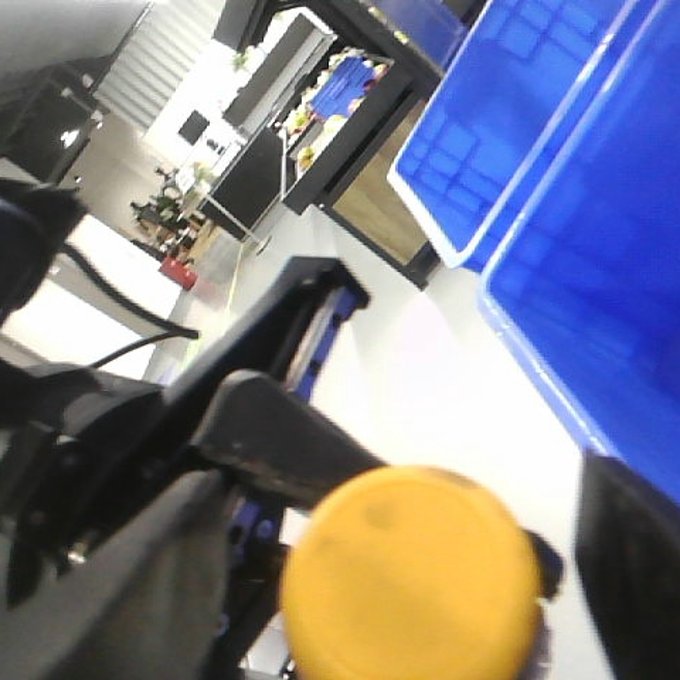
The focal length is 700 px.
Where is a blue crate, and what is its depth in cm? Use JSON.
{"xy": [669, 322], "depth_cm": 54.5}
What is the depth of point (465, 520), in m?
0.104
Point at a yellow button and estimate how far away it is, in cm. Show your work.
Pixel: (414, 581)
Edge pixels: (285, 573), (539, 573)
Size in pixels = 539 - 285 = 254 px
Actual size ~ 3.8 cm
Depth = focal length * actual size / size in pixels = 700 * 3.8 / 254 = 10.5 cm
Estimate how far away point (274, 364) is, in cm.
18.0
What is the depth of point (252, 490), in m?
0.156
